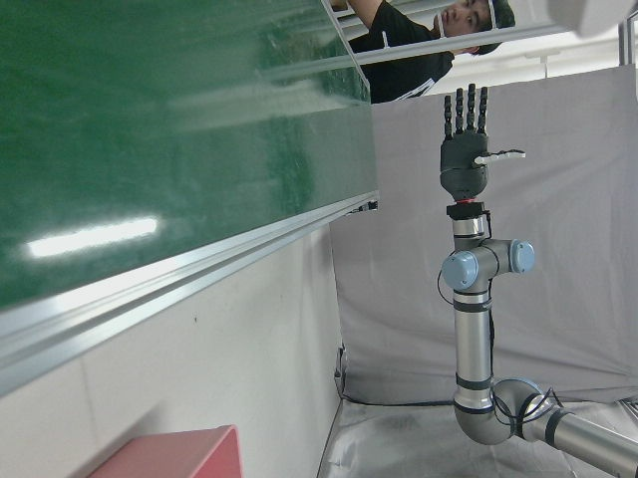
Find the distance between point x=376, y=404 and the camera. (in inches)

59.3

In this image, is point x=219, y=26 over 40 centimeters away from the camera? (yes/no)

No.

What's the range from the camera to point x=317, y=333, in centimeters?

126.0

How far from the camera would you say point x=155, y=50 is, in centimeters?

17.6

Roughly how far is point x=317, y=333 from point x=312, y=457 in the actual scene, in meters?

0.310

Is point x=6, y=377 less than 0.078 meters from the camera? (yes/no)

No.

